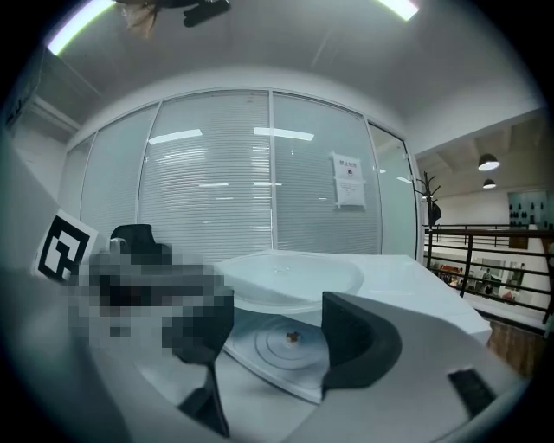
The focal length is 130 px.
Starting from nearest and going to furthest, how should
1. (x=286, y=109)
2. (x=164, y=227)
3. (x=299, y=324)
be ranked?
1. (x=299, y=324)
2. (x=164, y=227)
3. (x=286, y=109)

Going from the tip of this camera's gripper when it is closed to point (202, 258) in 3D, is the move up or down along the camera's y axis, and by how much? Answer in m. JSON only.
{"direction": "down", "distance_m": 0.154}

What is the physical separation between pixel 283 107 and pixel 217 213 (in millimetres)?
1087

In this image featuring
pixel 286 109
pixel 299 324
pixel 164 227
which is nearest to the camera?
pixel 299 324

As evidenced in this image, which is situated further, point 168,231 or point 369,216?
point 369,216

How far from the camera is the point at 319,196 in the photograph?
3.205 feet

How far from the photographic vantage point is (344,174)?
100.6 cm

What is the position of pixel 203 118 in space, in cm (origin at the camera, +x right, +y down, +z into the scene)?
(-59.6, -90.4, 81.2)

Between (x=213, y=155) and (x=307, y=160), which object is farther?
(x=307, y=160)

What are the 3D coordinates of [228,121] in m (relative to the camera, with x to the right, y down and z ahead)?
(-0.380, -0.853, 0.850)

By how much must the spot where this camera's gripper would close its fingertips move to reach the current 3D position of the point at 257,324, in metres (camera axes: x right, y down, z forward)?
(-0.052, 0.248, 0.247)

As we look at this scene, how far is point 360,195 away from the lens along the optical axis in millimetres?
1035

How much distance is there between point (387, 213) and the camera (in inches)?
44.10

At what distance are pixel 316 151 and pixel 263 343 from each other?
122.4 cm

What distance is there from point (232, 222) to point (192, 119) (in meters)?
0.949

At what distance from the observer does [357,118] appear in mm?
1071

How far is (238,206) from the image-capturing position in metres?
0.867

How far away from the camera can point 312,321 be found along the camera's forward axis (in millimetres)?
133

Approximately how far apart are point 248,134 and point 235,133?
0.330ft

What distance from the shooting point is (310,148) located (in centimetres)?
96.9

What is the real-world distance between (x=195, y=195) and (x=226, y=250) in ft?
1.452

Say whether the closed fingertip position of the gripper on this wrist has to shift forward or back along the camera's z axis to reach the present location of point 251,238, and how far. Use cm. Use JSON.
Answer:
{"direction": "forward", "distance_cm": 77.3}

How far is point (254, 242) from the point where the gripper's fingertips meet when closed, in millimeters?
791

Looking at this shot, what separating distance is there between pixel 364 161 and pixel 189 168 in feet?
5.008

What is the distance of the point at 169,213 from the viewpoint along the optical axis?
0.777m

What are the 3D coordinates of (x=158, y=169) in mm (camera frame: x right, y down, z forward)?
(-896, -449, 754)

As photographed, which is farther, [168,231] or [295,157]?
[295,157]
